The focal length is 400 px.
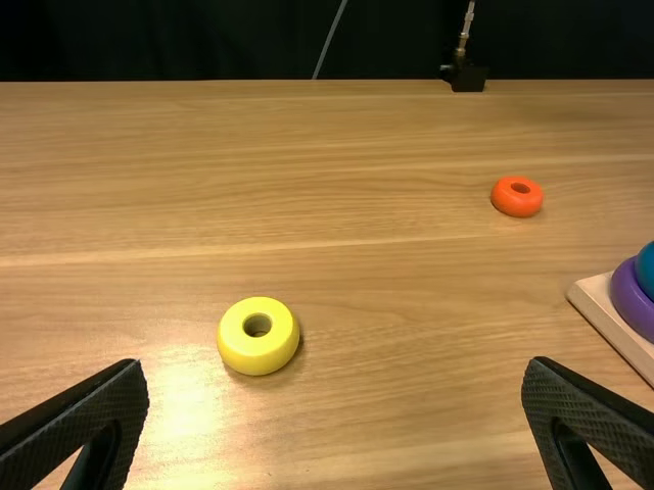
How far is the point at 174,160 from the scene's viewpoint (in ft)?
1.303

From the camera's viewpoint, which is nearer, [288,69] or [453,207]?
[453,207]

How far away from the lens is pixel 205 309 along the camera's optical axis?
0.860 ft

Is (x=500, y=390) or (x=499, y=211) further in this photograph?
(x=499, y=211)

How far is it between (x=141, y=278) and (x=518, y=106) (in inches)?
20.04

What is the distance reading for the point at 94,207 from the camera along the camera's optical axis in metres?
0.336

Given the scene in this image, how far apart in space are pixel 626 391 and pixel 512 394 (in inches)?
2.71

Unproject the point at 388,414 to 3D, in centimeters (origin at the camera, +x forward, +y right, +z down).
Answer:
(21.4, 3.1, 9.3)

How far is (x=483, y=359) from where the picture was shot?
0.243m

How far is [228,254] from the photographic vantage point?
0.302 m

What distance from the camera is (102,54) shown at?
0.524 meters

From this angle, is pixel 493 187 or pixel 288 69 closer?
pixel 493 187

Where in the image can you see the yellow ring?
(232, 343)

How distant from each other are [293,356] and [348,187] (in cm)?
18.6

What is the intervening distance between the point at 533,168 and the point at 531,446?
29.9 cm

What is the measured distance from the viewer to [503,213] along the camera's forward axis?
0.354 m

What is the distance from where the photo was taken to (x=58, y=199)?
0.343 meters

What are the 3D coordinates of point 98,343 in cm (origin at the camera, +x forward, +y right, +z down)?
(24.0, -14.0, 6.1)
